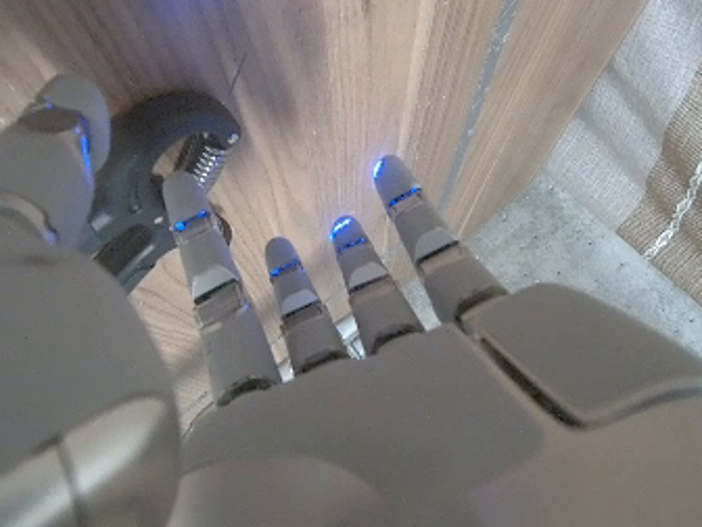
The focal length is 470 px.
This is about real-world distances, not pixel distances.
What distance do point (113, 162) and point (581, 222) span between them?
800 millimetres

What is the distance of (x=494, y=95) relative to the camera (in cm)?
40.6

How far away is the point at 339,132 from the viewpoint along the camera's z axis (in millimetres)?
288

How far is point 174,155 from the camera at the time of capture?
0.204m

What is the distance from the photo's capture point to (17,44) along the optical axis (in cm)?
13.0

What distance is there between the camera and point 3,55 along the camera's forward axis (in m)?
0.129

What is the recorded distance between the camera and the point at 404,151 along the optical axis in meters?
0.376

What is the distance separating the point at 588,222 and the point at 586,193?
0.254 feet

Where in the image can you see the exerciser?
[164, 172]

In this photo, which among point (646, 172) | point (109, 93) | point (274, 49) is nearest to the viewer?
point (109, 93)

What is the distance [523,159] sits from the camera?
65.2 centimetres

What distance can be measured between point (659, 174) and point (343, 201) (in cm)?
47.1

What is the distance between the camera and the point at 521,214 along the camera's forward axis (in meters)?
0.821

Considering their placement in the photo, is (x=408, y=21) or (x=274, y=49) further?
(x=408, y=21)

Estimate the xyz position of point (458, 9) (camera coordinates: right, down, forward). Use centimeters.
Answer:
(6.2, -13.6, 27.3)

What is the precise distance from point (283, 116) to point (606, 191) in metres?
0.627

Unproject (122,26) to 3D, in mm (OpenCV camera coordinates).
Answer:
(-77, -73, 148)

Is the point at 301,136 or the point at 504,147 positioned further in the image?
the point at 504,147
